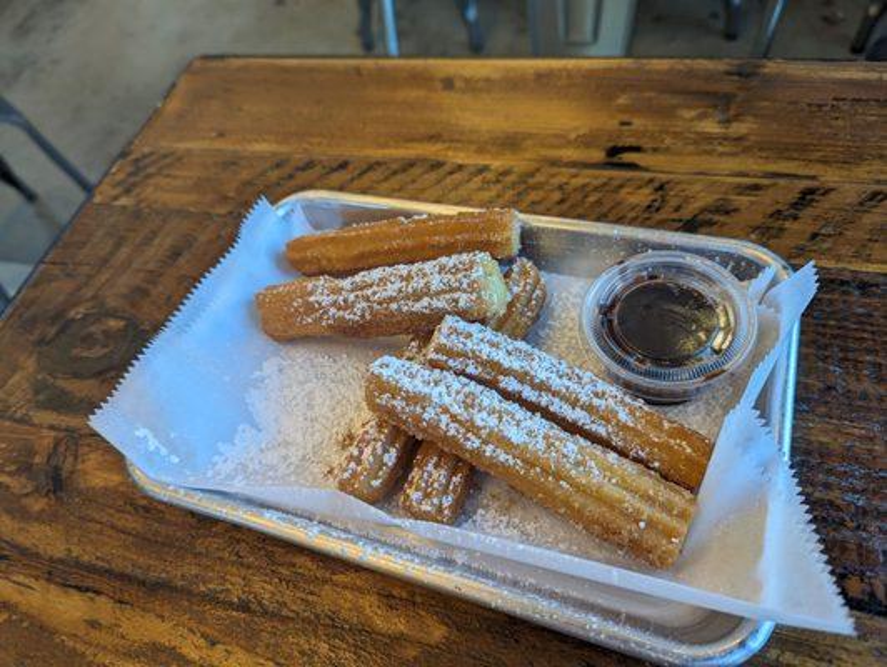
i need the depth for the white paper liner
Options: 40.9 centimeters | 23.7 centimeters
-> 40.9 centimeters
